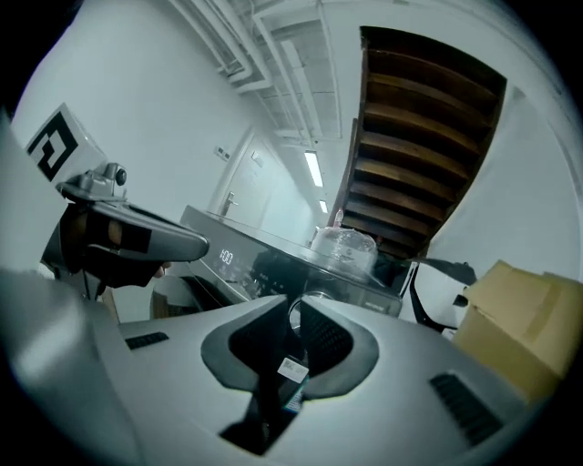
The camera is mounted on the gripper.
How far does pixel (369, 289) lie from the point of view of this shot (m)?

0.151 m

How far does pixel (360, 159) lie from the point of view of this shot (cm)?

123.5 cm

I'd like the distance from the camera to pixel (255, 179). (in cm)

194.6 cm

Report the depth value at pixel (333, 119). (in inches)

58.9 in

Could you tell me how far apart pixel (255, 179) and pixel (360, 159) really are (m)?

1.438 m

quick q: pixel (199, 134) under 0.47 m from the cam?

No

